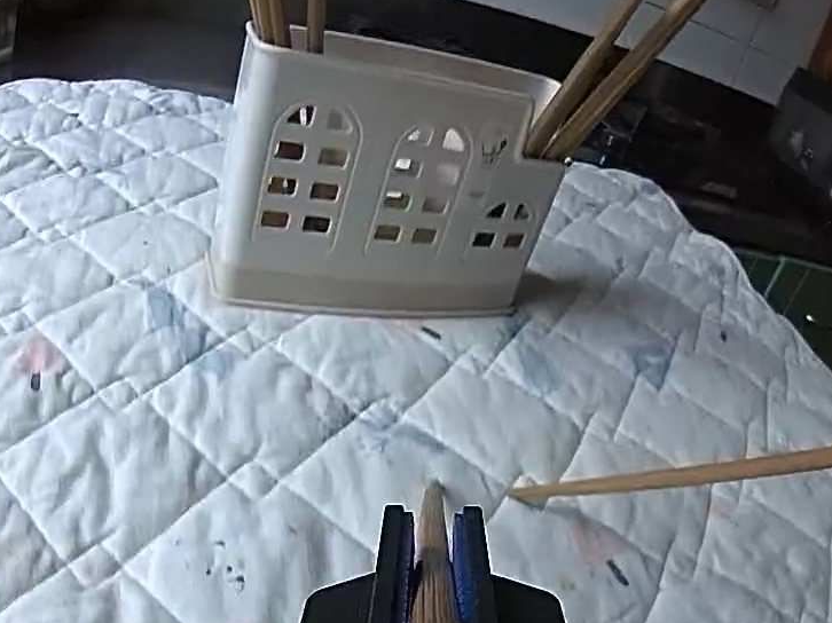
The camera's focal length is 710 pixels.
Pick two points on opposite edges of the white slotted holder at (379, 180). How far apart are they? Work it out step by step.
Physical size ~ 16.0 cm
Opposite edges: (372, 312), (411, 46)
Size in pixels = sqrt((411 - 372)**2 + (312 - 46)**2) = 269 px
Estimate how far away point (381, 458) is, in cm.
31.6
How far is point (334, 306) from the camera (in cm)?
40.5
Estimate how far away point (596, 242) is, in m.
0.611
